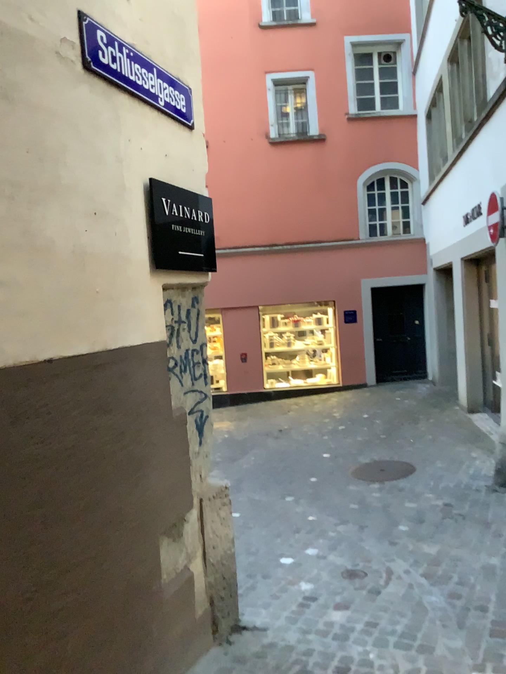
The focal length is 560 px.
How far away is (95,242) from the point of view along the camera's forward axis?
213 cm

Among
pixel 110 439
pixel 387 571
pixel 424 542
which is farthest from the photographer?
pixel 424 542

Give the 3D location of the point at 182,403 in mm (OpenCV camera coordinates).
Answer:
(-341, 357, 2732)

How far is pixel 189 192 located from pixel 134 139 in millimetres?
461

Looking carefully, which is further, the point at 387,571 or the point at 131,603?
the point at 387,571

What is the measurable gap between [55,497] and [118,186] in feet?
4.03

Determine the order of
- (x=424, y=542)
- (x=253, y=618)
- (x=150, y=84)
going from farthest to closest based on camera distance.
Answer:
(x=424, y=542) > (x=253, y=618) > (x=150, y=84)

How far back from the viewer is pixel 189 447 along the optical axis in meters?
2.71

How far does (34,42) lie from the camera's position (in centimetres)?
187

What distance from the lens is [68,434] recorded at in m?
1.92

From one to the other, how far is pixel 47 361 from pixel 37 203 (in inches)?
20.4

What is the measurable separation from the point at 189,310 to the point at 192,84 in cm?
120

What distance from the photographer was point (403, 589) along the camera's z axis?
350 cm

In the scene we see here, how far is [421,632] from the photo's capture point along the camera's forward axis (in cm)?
299

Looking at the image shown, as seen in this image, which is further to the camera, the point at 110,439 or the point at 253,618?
the point at 253,618

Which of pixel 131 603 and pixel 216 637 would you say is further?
pixel 216 637

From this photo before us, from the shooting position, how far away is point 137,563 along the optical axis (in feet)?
7.46

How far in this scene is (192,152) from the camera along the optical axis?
9.52ft

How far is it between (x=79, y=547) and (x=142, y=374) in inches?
29.2

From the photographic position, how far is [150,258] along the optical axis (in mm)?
2486

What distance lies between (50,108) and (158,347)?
3.51ft

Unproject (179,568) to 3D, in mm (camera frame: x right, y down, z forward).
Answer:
(-341, 1123, 2635)

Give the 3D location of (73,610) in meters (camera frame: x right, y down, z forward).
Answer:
(-0.60, 0.96, 1.91)
